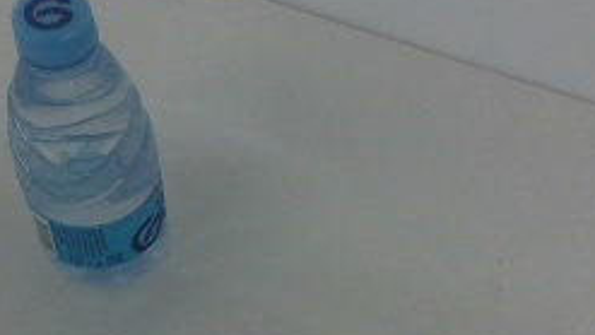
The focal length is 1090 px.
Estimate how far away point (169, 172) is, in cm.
60.1
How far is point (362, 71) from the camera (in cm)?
64.4
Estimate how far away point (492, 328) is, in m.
0.547
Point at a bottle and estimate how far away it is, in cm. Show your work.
Position in the image: (85, 136)
Edges: (10, 149), (143, 105)
Size in pixels = √((143 − 10)² + (149 − 105)²) = 140 px
True size ≈ 6.1 cm
Distance = focal length × true size / size in pixels = 1090 × 6.1 / 140 = 47.5 cm
